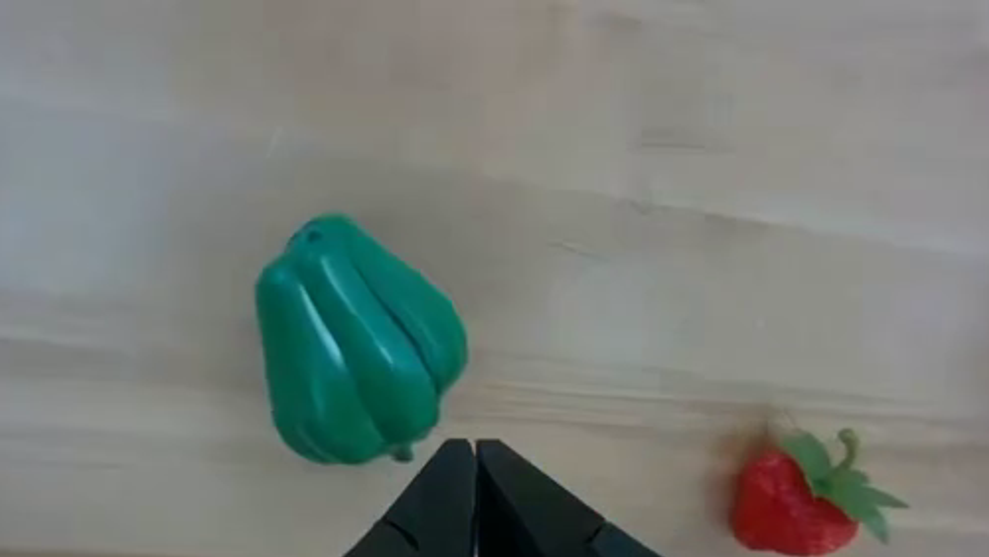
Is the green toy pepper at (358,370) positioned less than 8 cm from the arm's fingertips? Yes.
